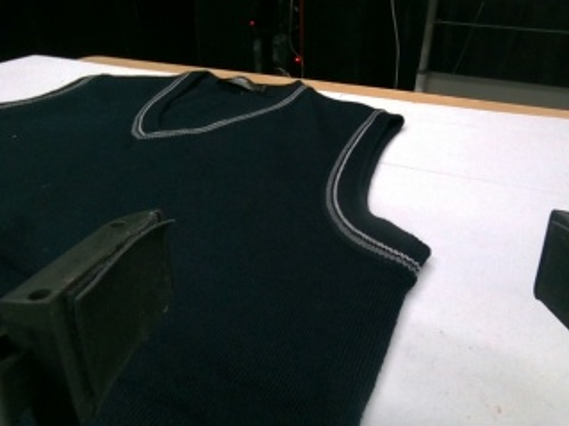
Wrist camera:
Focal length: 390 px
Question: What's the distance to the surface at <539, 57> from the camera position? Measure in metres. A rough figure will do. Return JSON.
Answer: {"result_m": 1.48}

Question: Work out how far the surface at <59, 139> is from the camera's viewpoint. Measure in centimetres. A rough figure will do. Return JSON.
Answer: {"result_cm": 32}

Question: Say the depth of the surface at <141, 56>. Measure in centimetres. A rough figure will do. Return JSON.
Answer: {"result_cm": 156}

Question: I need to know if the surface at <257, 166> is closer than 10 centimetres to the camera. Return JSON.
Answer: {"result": false}

